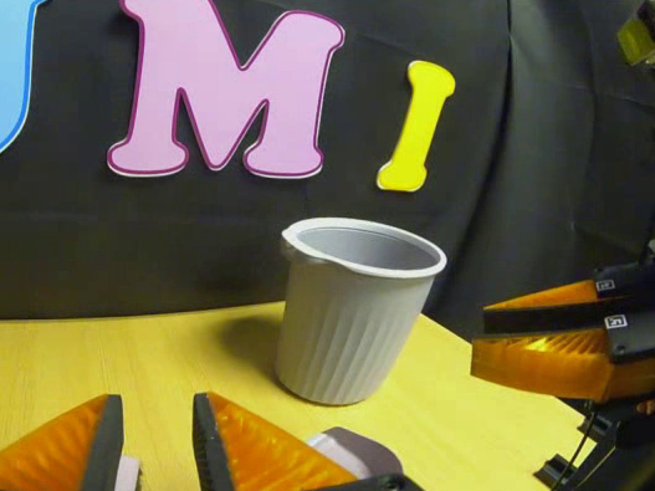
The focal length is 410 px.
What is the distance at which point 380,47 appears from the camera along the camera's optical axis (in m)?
0.532

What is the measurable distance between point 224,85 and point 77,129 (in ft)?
0.593

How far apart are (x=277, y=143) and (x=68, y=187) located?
269 mm

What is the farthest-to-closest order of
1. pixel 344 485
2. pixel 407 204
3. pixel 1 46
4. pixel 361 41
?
pixel 407 204 → pixel 361 41 → pixel 1 46 → pixel 344 485

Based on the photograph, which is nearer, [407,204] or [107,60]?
[107,60]

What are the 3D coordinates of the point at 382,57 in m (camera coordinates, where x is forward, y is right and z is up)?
(0.541, 0.108, 0.305)

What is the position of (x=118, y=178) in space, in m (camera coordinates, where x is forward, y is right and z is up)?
(0.401, -0.235, 0.088)

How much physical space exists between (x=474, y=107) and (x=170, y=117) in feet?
1.923

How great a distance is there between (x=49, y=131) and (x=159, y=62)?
0.151 m

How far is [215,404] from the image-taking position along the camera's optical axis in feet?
0.425

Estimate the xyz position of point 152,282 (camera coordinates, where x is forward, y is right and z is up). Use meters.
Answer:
(0.500, -0.235, -0.061)

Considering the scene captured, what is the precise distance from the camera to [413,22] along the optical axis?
1.784 ft

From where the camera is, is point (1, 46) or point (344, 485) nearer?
point (344, 485)

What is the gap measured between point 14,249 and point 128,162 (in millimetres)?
191

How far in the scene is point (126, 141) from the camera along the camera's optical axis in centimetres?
38.3

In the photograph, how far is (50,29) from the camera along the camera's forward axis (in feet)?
0.900

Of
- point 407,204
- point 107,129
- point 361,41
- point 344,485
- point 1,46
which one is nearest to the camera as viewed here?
point 344,485

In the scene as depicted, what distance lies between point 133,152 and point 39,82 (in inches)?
5.56

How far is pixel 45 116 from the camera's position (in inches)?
12.43

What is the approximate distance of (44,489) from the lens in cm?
6.3

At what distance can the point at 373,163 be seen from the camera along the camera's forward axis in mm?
611

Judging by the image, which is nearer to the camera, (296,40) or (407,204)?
(296,40)

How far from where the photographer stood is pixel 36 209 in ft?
1.175
